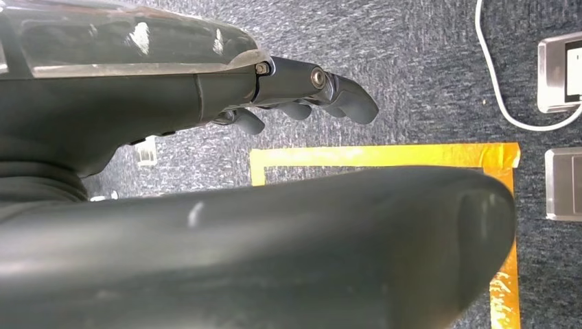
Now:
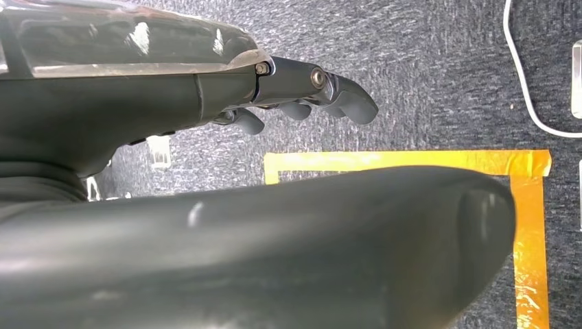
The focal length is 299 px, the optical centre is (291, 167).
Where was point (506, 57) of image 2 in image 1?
[479, 55]
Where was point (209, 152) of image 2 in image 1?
[195, 149]
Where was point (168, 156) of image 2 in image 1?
[154, 154]
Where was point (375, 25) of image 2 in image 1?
[355, 23]
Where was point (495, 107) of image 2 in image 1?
[468, 103]
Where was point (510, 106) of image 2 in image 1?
[482, 101]
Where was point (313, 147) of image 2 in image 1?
[298, 142]
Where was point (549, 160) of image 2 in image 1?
[518, 152]
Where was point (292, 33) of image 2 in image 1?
[276, 31]
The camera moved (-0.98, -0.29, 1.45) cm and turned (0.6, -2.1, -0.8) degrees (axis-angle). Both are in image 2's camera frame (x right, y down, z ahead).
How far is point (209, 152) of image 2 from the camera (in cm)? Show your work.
Same point in image 1: (195, 149)
Lens distortion: small
With the camera's turn undone = (195, 149) rotated by (-0.6, 2.1, 0.8) degrees = (207, 151)
Shift in x = 207 - 209 = -2 px, too small to triangulate
Depth by eye: about 90.5 cm
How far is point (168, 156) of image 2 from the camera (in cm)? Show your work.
Same point in image 1: (154, 154)
Lens distortion: small
With the camera's turn undone = (154, 154) rotated by (-0.6, 2.1, 0.8) degrees = (167, 156)
Shift in x = 167 - 168 = -1 px, too small to triangulate
Depth by eye: about 102.0 cm
